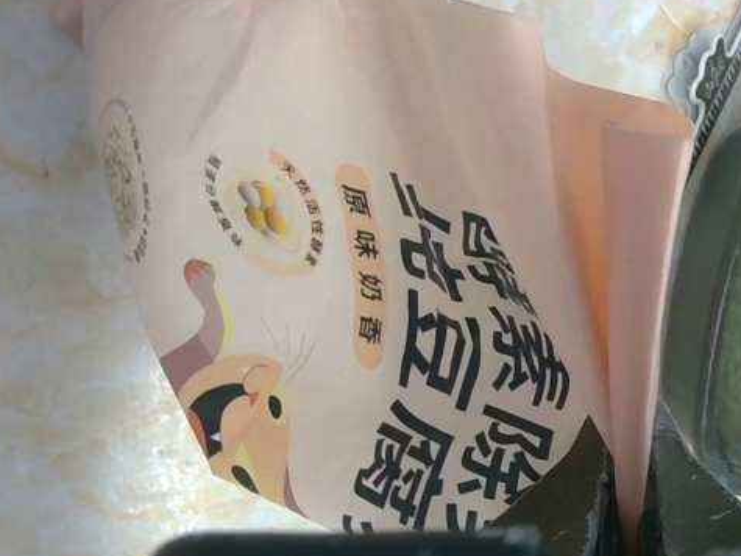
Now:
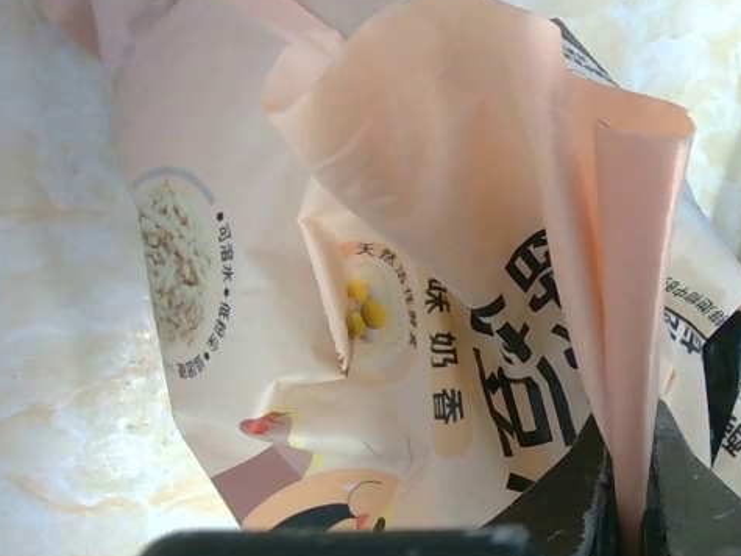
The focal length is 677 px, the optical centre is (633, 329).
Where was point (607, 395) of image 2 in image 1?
moved
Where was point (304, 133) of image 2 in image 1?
hidden
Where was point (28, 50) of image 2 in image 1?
[80, 191]
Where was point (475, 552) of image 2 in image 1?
on the gripper
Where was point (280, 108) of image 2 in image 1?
hidden
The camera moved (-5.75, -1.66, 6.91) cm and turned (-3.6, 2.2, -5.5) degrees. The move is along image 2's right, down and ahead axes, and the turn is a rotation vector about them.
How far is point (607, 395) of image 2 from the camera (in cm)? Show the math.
In image 1: it moved, so can't triangulate
Estimated depth ≈ 11.0 cm
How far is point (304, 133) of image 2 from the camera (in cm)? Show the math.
In image 1: hidden, so can't triangulate
Estimated depth ≈ 16.2 cm
